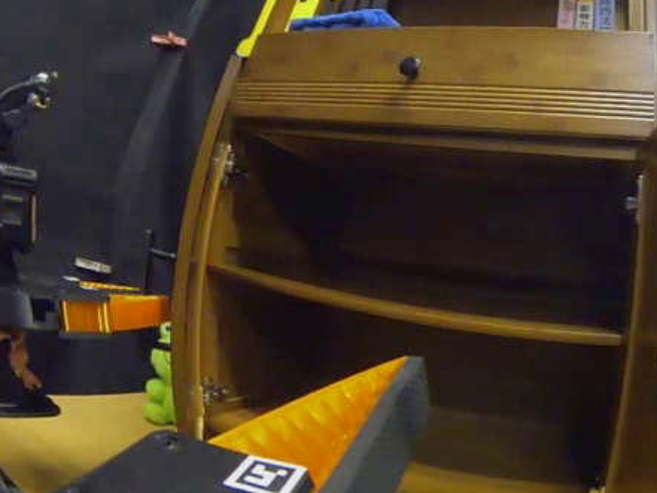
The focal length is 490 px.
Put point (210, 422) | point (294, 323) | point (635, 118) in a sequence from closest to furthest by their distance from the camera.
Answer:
point (635, 118) → point (210, 422) → point (294, 323)

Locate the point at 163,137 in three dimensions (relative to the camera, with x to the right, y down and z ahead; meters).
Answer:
(-0.488, -0.300, 1.279)

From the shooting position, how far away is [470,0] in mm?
887

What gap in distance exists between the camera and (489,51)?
484 mm

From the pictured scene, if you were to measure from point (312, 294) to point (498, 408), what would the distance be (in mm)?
481

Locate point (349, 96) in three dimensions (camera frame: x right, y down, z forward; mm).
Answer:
(19, -205, 565)

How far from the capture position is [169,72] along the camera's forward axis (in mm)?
1268

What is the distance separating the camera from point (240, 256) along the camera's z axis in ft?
2.398

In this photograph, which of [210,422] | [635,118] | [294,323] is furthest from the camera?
[294,323]

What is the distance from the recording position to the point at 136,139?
1.240 metres

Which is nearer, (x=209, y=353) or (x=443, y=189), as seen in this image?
(x=209, y=353)

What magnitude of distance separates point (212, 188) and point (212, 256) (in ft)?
0.340

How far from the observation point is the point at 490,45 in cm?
48.4

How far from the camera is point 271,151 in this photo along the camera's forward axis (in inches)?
29.63

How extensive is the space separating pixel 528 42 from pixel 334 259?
0.623 meters

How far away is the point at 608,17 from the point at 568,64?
0.326 metres

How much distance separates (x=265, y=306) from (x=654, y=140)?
638mm

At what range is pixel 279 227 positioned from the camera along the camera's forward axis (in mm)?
809

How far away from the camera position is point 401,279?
0.905 meters

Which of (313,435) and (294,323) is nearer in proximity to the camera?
(313,435)

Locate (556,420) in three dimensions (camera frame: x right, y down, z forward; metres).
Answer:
(0.373, 0.387, 0.771)

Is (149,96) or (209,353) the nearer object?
(209,353)

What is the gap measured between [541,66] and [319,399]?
18.78 inches
